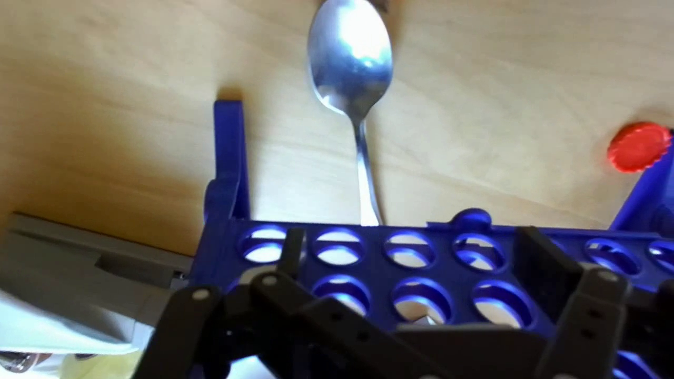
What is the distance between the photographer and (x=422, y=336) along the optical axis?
9.3 cm

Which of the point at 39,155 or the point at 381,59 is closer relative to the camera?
the point at 381,59

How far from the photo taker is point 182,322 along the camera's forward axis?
95 mm

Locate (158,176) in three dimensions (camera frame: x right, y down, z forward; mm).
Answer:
(-113, -10, 241)

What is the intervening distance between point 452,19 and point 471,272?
0.123 metres

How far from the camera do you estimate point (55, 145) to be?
0.228 metres

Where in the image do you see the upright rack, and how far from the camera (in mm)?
[374, 249], 164 mm

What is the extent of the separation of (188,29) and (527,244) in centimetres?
18.4

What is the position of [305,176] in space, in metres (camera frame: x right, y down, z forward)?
(-0.022, -0.010, 0.243)

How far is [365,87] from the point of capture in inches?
7.93

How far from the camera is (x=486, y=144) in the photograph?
23.2cm

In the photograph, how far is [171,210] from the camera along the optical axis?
10.10 inches

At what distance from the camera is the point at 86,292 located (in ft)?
0.778

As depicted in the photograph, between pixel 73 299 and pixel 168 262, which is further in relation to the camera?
pixel 168 262

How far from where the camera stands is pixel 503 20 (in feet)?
0.628

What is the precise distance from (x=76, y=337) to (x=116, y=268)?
4.7 cm

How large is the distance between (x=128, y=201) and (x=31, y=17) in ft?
0.367

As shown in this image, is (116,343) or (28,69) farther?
(116,343)
